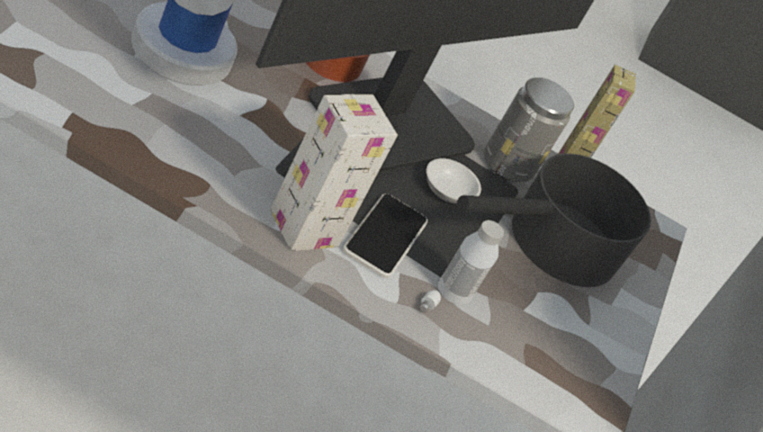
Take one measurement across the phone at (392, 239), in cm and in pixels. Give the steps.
Actual span ~ 6.9 cm
Opposite edges: (364, 220), (408, 250)
Span in pixels = sqrt((408 - 364)**2 + (250 - 220)**2) = 53 px
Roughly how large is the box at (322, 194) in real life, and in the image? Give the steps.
Actual span ~ 21.5 cm
Opposite edges: (297, 249), (369, 95)
Span in pixels = sqrt((369 - 297)**2 + (249 - 95)**2) = 170 px
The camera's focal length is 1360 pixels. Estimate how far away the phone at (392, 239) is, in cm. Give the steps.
Depth = focal length * actual span / span in pixels = 1360 * 6.9 / 53 = 177.1 cm
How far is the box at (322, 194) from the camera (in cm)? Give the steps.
Depth = focal length * actual span / span in pixels = 1360 * 21.5 / 170 = 172.0 cm
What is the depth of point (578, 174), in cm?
195.1
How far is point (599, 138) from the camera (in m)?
1.963
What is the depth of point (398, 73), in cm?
190.3
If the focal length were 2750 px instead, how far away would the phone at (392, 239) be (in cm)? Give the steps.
Depth = focal length * actual span / span in pixels = 2750 * 6.9 / 53 = 358.0 cm
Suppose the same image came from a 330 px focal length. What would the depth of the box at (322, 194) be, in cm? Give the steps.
Depth = focal length * actual span / span in pixels = 330 * 21.5 / 170 = 41.7 cm
